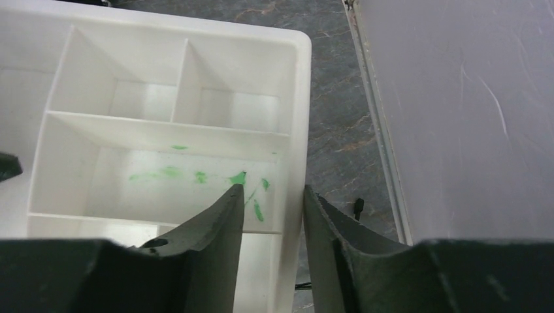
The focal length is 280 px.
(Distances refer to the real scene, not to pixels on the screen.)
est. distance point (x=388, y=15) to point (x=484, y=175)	302 mm.
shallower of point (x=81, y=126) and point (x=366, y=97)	Point (x=81, y=126).
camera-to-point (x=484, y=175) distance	308 mm.
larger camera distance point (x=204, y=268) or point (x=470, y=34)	Point (x=470, y=34).
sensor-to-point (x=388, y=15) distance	464 mm.
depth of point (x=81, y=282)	32 mm.
